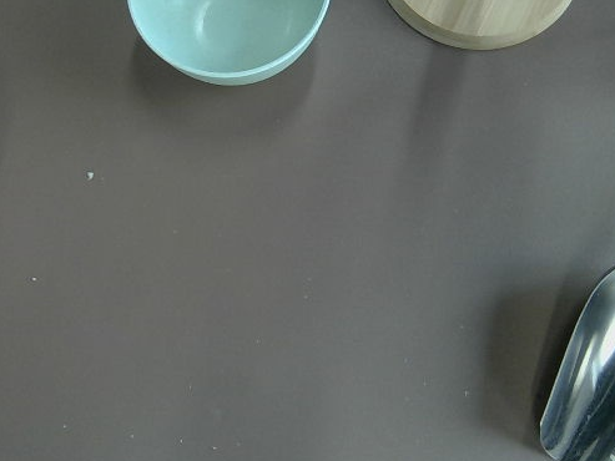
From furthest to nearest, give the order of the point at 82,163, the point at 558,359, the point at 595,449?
1. the point at 82,163
2. the point at 558,359
3. the point at 595,449

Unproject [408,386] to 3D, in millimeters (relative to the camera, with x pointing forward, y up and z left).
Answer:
(383, -103, -66)

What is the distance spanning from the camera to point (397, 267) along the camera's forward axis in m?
0.396

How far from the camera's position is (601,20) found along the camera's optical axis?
421mm

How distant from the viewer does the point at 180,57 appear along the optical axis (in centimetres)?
39.3

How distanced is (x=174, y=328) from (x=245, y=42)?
0.210m

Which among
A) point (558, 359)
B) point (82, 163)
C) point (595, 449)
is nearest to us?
point (595, 449)

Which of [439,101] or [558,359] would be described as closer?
[558,359]

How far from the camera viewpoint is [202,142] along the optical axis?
0.414 meters

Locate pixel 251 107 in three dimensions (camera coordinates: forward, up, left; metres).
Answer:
(0.417, 0.090, 0.041)

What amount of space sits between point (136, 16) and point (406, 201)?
218 mm

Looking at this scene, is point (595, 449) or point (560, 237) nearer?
point (595, 449)

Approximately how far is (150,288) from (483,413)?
0.237 metres

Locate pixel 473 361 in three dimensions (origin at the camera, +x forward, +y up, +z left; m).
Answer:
(0.385, -0.087, -0.109)

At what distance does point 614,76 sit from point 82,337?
416mm

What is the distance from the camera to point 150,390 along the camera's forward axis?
387 millimetres

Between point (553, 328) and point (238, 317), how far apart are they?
0.687 feet

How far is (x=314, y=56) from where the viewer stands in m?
0.423

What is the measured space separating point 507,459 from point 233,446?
17.6 cm

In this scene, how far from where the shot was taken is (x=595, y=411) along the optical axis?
0.362m

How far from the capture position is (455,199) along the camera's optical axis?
40.3 cm

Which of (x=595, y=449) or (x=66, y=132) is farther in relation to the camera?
(x=66, y=132)

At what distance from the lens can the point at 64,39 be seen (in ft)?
1.410
